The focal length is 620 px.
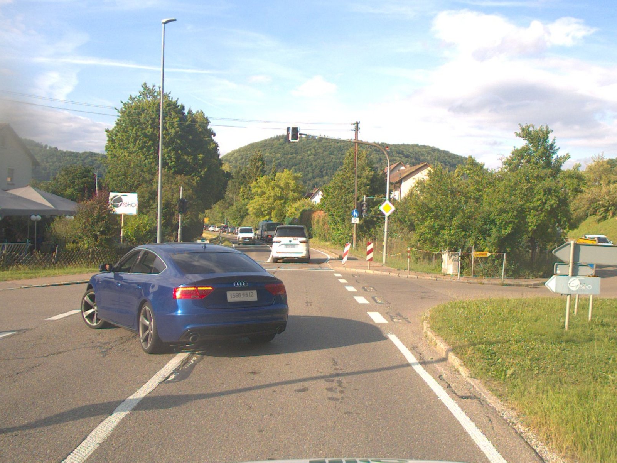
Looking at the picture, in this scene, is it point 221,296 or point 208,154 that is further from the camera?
point 208,154

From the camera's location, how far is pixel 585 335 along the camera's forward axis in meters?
10.2

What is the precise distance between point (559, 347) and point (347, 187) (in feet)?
146

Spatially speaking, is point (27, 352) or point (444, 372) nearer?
point (444, 372)

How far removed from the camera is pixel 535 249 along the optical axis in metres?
34.5

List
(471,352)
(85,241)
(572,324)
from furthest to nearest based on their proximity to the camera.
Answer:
(85,241) > (572,324) > (471,352)

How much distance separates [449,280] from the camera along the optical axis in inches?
958

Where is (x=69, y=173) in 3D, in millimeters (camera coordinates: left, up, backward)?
(18311, 4259, -48200)

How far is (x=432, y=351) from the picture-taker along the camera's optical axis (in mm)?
8342

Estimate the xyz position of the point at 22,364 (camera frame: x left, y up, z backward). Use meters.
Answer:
(3.46, -1.53, -7.65)

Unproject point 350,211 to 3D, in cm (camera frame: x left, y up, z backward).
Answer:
(-351, 159, -5169)

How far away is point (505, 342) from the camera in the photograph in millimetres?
8507

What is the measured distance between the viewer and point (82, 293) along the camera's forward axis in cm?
1729

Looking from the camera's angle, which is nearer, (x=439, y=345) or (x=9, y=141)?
(x=439, y=345)

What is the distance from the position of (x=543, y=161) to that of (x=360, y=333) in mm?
21077

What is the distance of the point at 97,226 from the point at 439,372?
23619 mm

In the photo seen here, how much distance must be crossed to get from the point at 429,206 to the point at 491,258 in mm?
3442

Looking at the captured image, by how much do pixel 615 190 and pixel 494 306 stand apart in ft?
205

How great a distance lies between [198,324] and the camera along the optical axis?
24.2 feet

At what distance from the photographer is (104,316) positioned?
34.4 feet

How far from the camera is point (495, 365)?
7.25 m

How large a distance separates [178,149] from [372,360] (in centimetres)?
6451

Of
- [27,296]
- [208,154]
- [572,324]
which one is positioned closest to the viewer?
[572,324]
